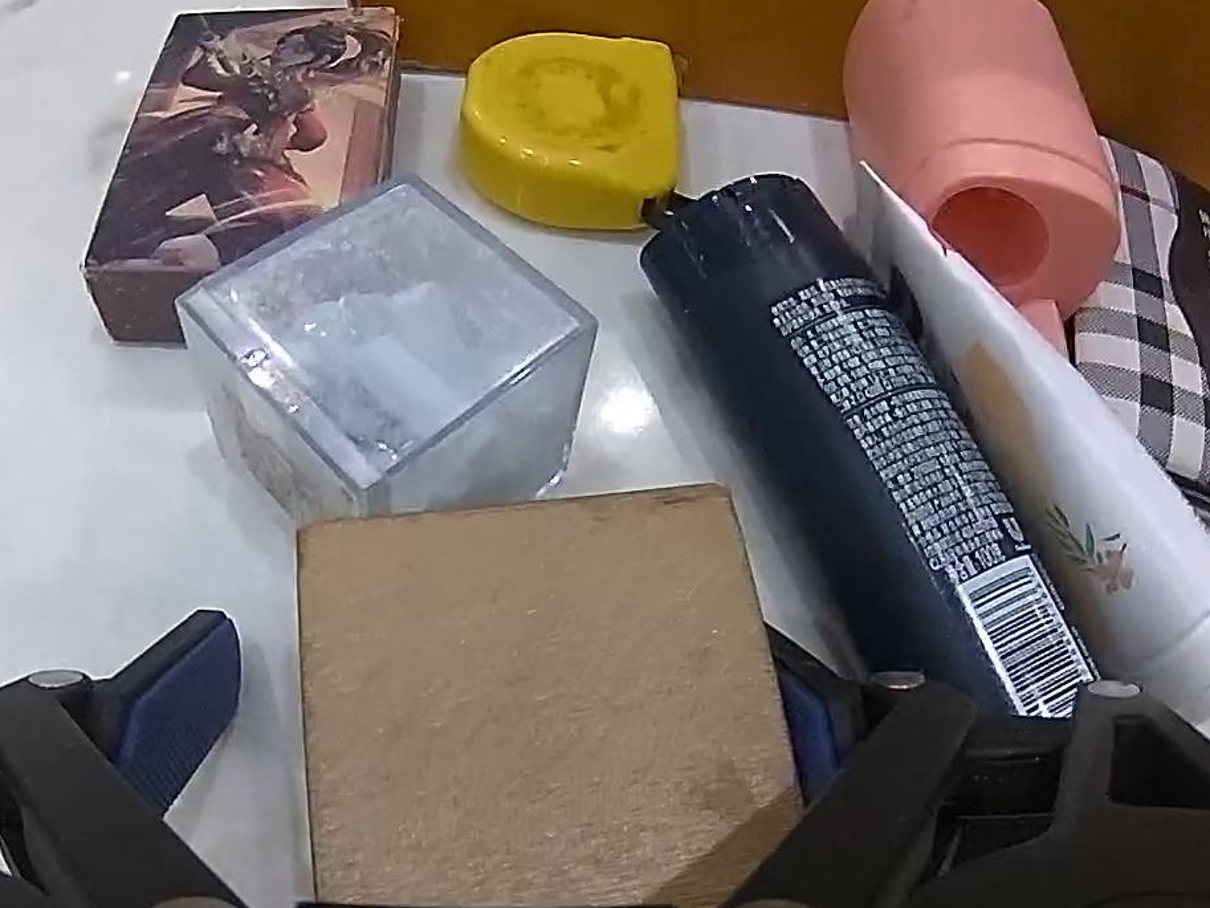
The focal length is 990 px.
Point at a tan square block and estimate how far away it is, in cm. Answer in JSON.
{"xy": [537, 687], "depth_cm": 10.5}
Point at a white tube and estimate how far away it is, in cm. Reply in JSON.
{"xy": [1054, 481], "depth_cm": 13.9}
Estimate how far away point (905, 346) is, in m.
0.159
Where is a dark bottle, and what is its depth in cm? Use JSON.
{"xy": [867, 428], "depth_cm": 15.1}
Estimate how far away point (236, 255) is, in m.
0.176
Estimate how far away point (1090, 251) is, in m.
0.170
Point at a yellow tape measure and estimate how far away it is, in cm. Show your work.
Location: (569, 130)
Endpoints: (458, 129), (678, 135)
Apparent size = sqrt((678 - 458)**2 + (135 - 129)**2) = 220 px
True size ~ 4.7 cm
Depth = focal length * true size / apparent size = 990 * 4.7 / 220 = 21.1 cm
